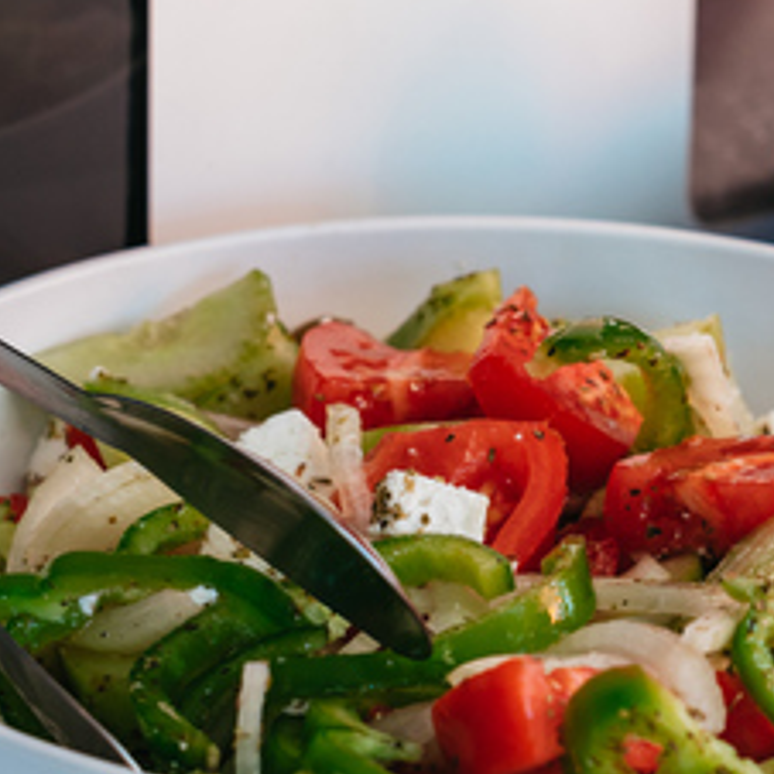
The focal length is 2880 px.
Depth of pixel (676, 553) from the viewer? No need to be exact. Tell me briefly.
About 62 centimeters from the camera.

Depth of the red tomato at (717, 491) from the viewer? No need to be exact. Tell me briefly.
About 61 centimeters from the camera.

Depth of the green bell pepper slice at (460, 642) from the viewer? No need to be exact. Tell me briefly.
About 56 centimeters from the camera.

